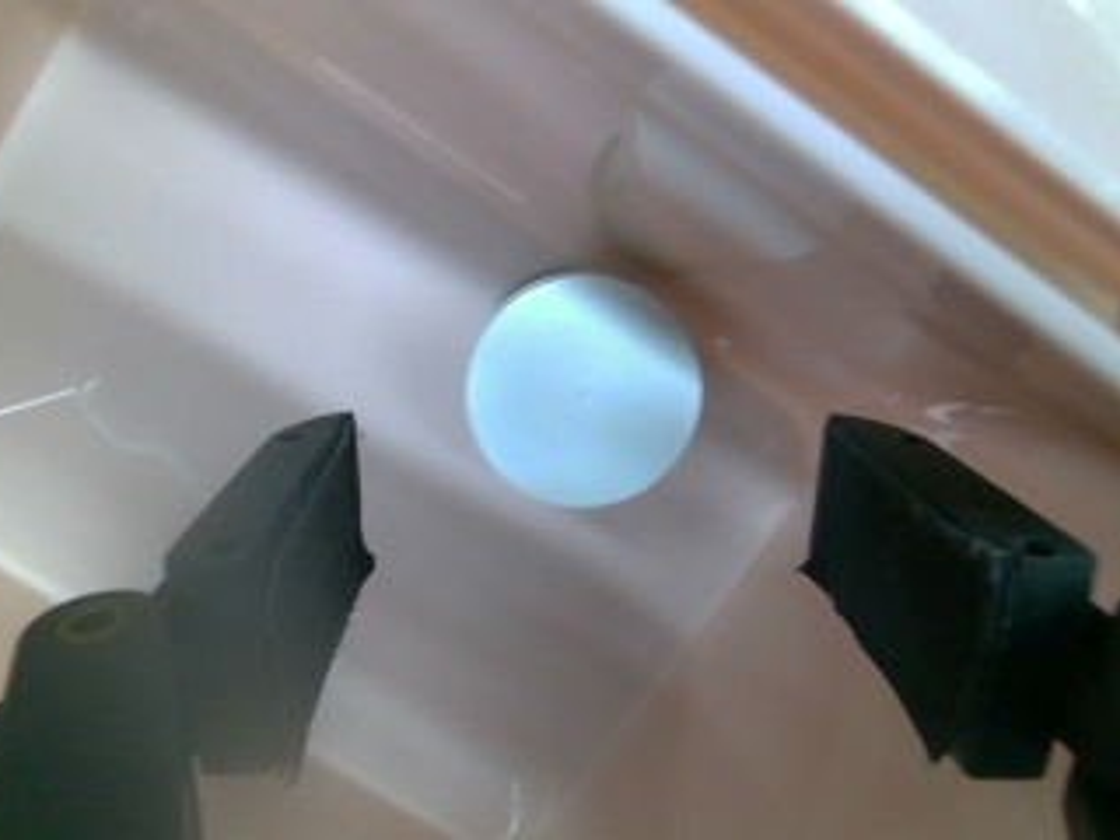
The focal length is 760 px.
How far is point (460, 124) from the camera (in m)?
0.174
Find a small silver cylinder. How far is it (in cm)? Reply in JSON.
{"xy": [582, 386], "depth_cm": 13.0}
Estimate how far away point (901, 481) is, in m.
0.081
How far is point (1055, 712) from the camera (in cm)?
6.9
